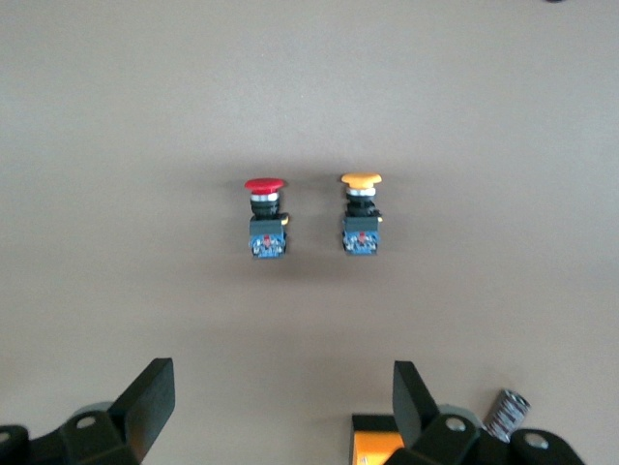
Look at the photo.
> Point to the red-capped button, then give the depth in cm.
(266, 214), 37.0 cm
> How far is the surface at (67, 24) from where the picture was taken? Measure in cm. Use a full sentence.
From where the picture was taken, the surface at (67, 24) is about 35.2 cm away.
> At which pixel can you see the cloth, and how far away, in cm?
I'd need a view that shows the cloth, and this one doesn't.
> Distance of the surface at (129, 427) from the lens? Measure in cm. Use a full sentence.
In camera coordinates, the surface at (129, 427) has a depth of 11.4 cm.
